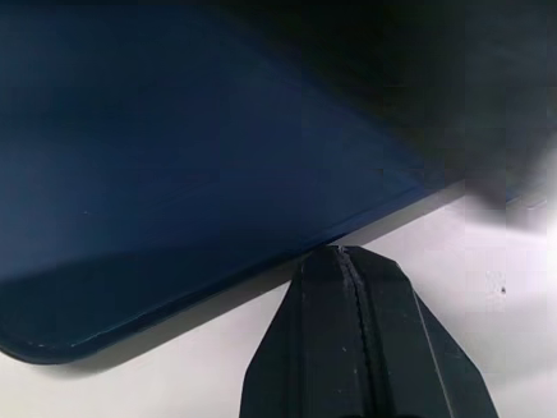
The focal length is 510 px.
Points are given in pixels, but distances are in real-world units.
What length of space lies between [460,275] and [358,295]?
41mm

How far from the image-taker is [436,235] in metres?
0.11

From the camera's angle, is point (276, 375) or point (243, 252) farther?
point (243, 252)

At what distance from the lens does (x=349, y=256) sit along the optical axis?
86 mm

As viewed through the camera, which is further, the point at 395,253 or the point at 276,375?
the point at 395,253

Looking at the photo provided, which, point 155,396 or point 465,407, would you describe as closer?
point 465,407

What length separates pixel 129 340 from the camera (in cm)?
8.0

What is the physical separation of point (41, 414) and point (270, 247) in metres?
0.05

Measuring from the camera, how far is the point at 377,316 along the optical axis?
0.07m

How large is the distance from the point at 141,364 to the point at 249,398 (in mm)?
30

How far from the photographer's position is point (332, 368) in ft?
0.20

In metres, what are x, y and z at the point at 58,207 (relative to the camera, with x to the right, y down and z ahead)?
(-0.035, 0.000, 0.080)

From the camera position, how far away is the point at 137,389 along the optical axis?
85 mm

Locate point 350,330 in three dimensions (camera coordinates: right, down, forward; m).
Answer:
(0.010, 0.016, 0.067)

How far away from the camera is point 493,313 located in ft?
0.34

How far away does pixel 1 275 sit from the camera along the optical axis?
0.08 metres

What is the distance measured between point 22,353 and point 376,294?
0.176 ft

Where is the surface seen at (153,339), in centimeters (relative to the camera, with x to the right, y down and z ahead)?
(-2.0, 2.2, 8.3)

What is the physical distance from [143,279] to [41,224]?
0.058 ft

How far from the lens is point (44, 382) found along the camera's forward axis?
0.255 feet
